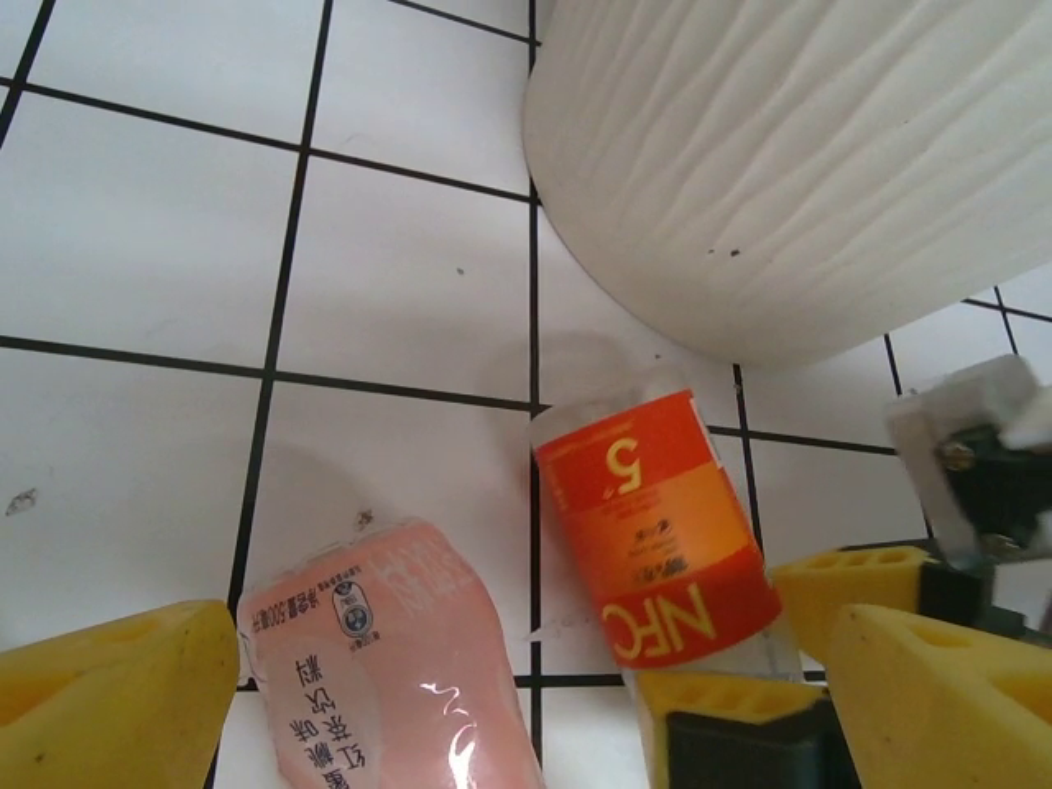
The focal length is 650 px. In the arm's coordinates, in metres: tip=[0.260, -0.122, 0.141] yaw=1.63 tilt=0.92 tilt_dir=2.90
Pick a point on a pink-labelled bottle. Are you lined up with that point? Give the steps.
Pink-labelled bottle: pixel (395, 674)
Going straight down, the gripper lands at: (426, 649)
Error right in the picture ≈ -0.007 m
Error up in the picture ≈ -0.006 m
Picture right, in the arm's axes = (cos(yaw), sin(yaw)) = (cos(1.63), sin(1.63)) = (-0.059, 0.998)
Picture up, in the arm's axes = (-sin(yaw), cos(yaw)) = (-0.998, -0.059)
Move = error right × picture right + error up × picture up = -0.007 × (-0.059, 0.998) + (-0.006) × (-0.998, -0.059) = (0.006, -0.007) m
New position = tip + move = (0.260, -0.122) + (0.006, -0.007) = (0.266, -0.129) m
Length of the move = √(0.006² + (-0.007)²) = 0.009 m
Lined up (within 0.02 m)? 0.009 < 0.02, so yes
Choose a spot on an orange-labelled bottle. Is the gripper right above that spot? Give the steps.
Orange-labelled bottle: pixel (658, 543)
Going straight down, the gripper lands at: (426, 649)
Error right in the picture ≈ 0.070 m
Error up in the picture ≈ 0.031 m
Picture right, in the arm's axes = (cos(yaw), sin(yaw)) = (cos(1.63), sin(1.63)) = (-0.059, 0.998)
Picture up, in the arm's axes = (-sin(yaw), cos(yaw)) = (-0.998, -0.059)
Move = error right × picture right + error up × picture up = 0.070 × (-0.059, 0.998) + 0.031 × (-0.998, -0.059) = (-0.035, 0.068) m
New position = tip + move = (0.260, -0.122) + (-0.035, 0.068) = (0.225, -0.054) m
Length of the move = √((-0.035)² + 0.068²) = 0.076 m
Lined up (within 0.02 m)? 0.076 ≥ 0.02, so no
